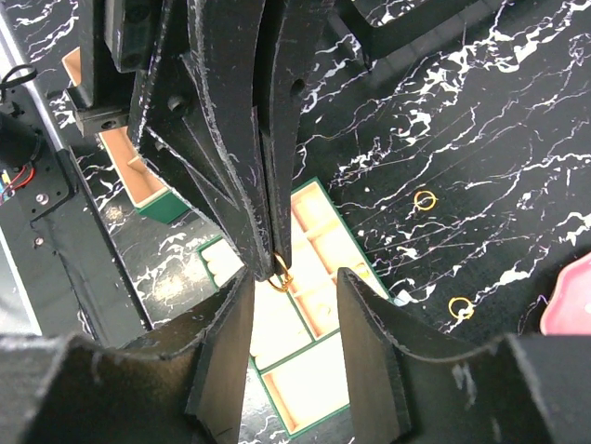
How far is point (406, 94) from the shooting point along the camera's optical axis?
415 mm

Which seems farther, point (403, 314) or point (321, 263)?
point (321, 263)

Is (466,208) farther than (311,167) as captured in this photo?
No

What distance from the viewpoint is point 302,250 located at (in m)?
0.390

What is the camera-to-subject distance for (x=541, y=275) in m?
0.352

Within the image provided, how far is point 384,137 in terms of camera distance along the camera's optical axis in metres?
0.410

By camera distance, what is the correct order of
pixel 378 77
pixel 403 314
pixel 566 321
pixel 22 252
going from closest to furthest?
pixel 403 314, pixel 566 321, pixel 378 77, pixel 22 252

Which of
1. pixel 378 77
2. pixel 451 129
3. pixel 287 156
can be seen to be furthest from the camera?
pixel 378 77

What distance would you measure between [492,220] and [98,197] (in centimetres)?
46.4

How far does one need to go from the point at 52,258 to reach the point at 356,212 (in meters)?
0.379

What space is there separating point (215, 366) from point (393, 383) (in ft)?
0.120

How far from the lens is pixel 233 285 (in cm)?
12.0

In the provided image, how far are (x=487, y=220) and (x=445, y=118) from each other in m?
0.121

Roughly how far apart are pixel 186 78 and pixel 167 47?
0.017 meters

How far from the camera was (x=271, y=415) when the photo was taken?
37.3cm

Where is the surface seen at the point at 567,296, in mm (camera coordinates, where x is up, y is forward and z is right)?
(-70, 334, 255)

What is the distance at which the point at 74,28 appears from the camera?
526 millimetres

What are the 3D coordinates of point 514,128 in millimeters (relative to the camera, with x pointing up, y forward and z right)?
(100, 385, 235)

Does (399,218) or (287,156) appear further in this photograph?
(399,218)

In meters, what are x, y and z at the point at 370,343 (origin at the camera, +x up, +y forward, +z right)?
(-0.028, 0.083, 0.017)

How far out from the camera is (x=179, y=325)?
0.086 metres

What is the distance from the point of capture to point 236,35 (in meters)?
0.100

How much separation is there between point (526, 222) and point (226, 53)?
1.209ft
